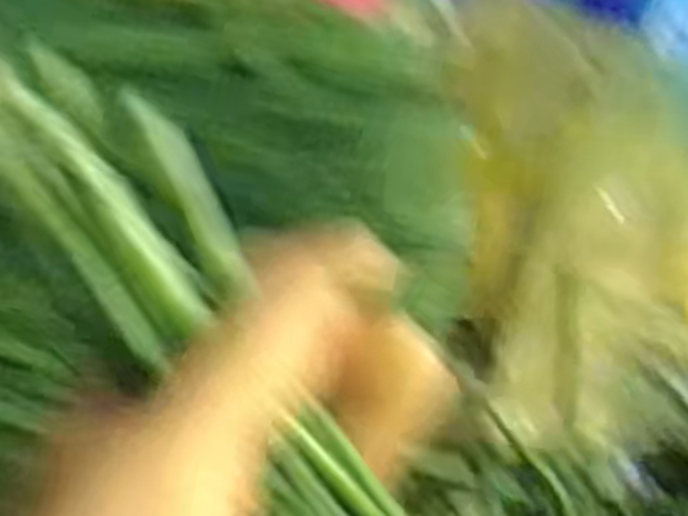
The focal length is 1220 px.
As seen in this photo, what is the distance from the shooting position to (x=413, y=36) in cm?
56.5

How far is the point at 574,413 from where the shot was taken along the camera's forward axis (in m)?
0.562

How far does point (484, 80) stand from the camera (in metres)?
0.562

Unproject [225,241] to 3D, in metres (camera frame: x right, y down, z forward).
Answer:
(-0.030, -0.004, 0.311)

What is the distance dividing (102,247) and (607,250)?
30.5 centimetres

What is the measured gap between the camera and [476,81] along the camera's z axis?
56.1 centimetres

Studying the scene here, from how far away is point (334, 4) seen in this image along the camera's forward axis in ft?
1.857

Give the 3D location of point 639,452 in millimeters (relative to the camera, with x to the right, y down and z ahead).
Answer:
(139, 91, 563)

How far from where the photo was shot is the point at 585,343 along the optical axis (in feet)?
1.833

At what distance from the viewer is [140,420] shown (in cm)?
29.1

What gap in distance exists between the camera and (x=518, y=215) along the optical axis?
55.8cm

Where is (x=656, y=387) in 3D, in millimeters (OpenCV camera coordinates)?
(147, 60, 566)

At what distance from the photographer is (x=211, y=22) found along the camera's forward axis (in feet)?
1.811
